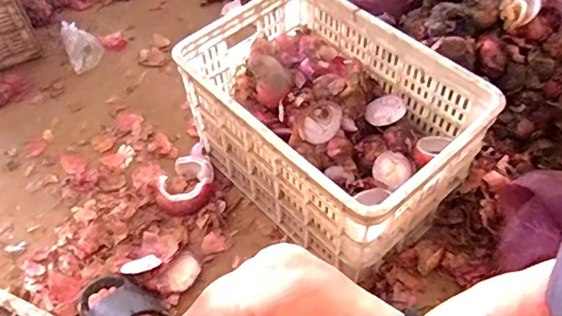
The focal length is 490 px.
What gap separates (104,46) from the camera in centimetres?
136.2

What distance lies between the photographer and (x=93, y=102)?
1.27m

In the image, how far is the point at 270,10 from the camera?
1079mm

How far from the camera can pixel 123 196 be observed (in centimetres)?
105.5

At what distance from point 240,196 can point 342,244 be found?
0.30 metres

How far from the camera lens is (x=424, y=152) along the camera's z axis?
3.055 feet

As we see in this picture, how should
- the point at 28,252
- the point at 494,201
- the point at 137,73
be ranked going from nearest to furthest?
1. the point at 494,201
2. the point at 28,252
3. the point at 137,73

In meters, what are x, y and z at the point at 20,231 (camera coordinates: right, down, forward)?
(-0.553, 0.157, 1.027)

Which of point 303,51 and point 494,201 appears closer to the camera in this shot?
point 494,201

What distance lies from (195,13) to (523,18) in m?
0.88

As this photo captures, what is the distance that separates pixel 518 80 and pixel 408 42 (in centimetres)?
28.8

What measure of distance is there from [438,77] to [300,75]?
281 millimetres

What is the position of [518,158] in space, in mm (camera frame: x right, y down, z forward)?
(474, 2, 984)

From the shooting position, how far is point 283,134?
3.213ft

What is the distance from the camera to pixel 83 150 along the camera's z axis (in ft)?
3.83

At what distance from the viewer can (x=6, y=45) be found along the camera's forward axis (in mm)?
1276

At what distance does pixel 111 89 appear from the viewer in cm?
129.1

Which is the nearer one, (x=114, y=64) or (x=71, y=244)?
(x=71, y=244)

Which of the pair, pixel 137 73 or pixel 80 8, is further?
pixel 80 8

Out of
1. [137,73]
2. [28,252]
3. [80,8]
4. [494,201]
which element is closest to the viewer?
[494,201]

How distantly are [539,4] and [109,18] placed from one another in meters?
1.13

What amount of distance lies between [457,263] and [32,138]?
3.341ft

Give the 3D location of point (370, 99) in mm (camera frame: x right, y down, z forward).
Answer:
(189, -123, 1043)
